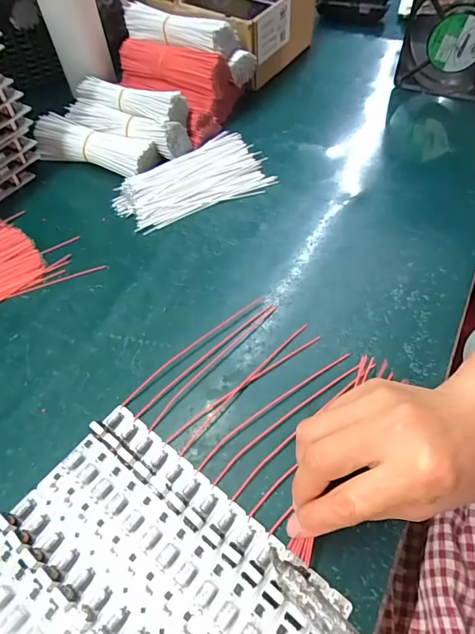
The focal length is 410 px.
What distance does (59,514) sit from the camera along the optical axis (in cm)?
25.8

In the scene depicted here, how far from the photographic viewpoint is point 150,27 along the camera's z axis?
50.5 centimetres

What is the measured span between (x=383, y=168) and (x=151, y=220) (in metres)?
0.253

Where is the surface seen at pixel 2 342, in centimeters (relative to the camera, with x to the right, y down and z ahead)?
(-19.5, 2.2, 33.9)

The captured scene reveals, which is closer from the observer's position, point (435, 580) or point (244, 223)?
point (435, 580)

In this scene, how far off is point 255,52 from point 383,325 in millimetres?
411

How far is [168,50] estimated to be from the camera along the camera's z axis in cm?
49.0

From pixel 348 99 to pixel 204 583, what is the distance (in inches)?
22.36

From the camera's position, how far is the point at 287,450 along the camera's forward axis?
0.900 ft

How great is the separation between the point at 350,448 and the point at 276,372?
10.6cm

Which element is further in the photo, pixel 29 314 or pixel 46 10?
pixel 46 10

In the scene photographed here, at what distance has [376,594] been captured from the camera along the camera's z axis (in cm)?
22.9

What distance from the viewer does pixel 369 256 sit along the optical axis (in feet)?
1.222

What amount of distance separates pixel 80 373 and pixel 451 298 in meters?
0.308

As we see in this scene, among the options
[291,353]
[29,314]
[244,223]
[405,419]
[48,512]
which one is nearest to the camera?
[405,419]

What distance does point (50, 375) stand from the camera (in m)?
0.320

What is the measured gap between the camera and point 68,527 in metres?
0.254

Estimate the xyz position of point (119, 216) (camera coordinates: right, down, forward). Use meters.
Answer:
(-0.124, -0.105, 0.427)

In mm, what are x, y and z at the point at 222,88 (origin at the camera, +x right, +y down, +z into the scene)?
(-17, -266, 477)

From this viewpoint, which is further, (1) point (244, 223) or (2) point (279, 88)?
(2) point (279, 88)

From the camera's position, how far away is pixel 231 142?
0.468m

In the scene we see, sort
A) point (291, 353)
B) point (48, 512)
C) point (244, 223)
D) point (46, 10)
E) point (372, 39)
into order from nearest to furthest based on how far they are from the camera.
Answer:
point (48, 512), point (291, 353), point (244, 223), point (46, 10), point (372, 39)

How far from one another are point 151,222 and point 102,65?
28.6cm
